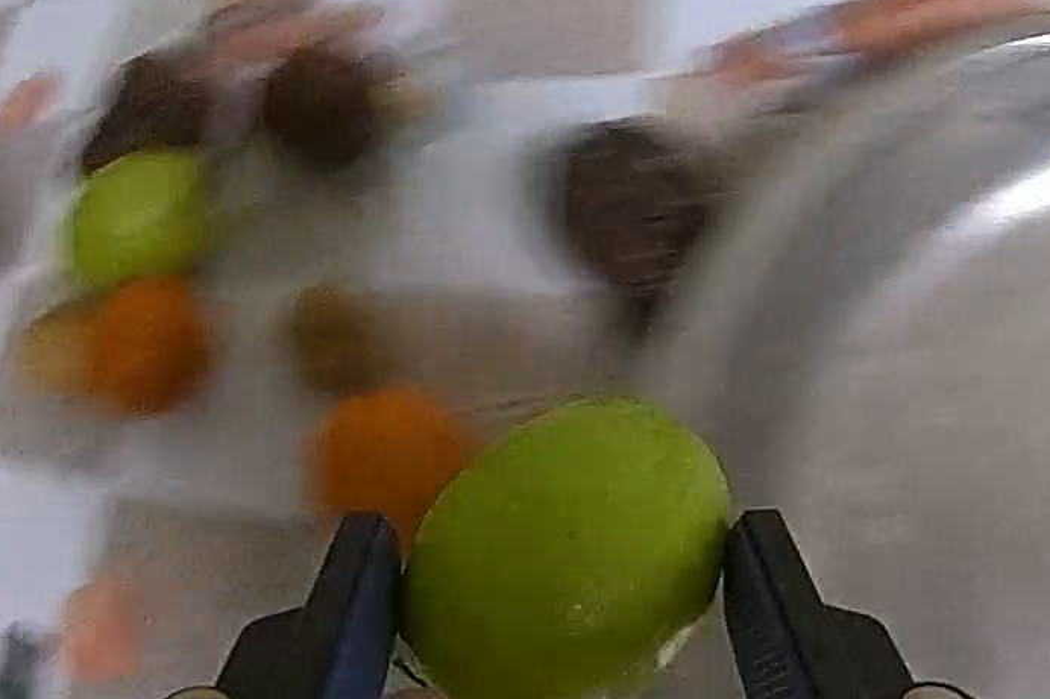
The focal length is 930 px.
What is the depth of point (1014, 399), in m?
0.18
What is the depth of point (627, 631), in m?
0.11
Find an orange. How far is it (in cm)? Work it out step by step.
Location: (384, 457)
Edge pixels: (346, 513), (428, 394)
Span in the image = sqrt((428 - 346)^2 + (513 - 394)^2) = 145 px
Physical span ≈ 2.9 cm
Distance from the camera = focal length * physical span / span in the image = 930 * 2.9 / 145 = 18.6 cm
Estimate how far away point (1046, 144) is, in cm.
18.9
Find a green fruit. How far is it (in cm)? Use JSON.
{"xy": [560, 572], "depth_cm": 11.4}
